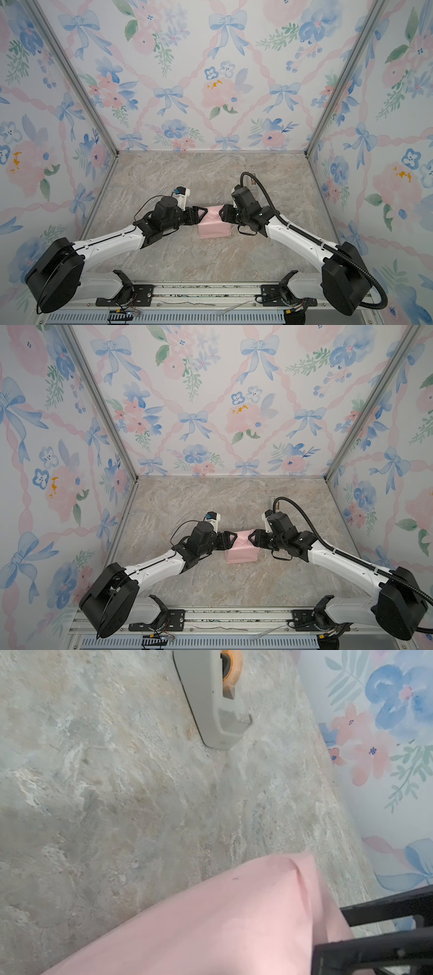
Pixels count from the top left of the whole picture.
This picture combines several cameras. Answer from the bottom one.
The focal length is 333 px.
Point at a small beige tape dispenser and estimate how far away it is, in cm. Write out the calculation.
Position in the image: (203, 679)
Endpoints: (186, 697), (240, 677)
Size in pixels = √((240 − 186)² + (697 − 677)²) = 58 px
Actual size ≈ 6.1 cm
Depth = focal length × actual size / size in pixels = 333 × 6.1 / 58 = 35.0 cm
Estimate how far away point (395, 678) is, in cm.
59.2
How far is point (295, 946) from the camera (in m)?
0.144
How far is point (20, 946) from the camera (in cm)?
19.0
